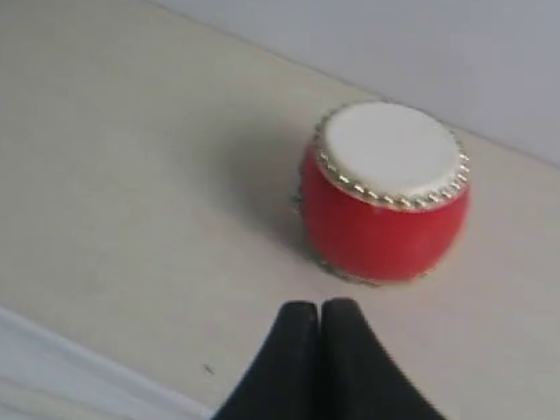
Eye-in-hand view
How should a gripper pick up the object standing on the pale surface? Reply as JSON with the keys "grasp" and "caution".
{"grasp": "close the fingers gently around the sides of the body", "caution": "avoid pressing on the flat top"}
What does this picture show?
A small red drum with a white top and a ring of metallic studs stands on a pale surface, with the dark tips of a gripper at the bottom edge.
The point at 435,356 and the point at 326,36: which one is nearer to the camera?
the point at 435,356
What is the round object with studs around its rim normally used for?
Making music by striking it
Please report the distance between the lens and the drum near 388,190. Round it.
approximately 47 cm
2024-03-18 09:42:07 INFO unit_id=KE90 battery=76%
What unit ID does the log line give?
KE90
